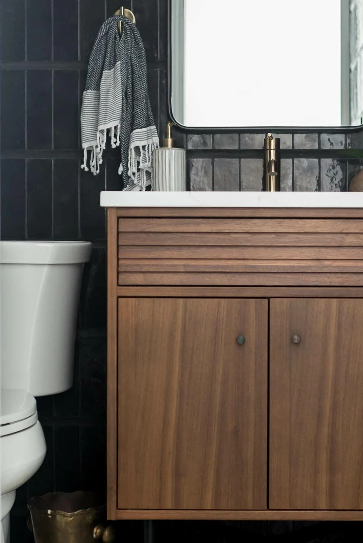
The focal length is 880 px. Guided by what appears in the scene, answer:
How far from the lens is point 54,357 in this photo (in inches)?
91.2

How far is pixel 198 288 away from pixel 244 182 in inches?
25.8

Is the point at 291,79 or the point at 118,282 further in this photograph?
the point at 291,79

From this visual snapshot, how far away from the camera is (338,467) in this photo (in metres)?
1.86

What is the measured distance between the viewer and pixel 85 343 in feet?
8.19

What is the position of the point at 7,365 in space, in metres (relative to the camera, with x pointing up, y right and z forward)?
(-0.24, -0.45, 2.26)

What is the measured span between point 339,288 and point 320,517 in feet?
1.65

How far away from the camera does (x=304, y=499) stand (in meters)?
1.86

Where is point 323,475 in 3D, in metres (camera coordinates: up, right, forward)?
(-0.44, 0.31, 1.86)

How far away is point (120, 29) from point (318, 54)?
546 millimetres

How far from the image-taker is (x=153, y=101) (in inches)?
98.1

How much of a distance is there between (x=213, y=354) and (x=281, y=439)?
24 centimetres

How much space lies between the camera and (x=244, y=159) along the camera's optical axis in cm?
248

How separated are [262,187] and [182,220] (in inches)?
24.2

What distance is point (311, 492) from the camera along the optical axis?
1862 millimetres

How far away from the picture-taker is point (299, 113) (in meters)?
2.44

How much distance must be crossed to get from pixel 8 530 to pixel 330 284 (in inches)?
44.0

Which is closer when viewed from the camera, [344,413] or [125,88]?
[344,413]

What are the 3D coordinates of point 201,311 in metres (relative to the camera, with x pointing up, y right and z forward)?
(-0.09, 0.04, 1.90)

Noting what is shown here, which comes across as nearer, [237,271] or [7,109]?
[237,271]

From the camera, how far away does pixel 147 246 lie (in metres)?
1.93
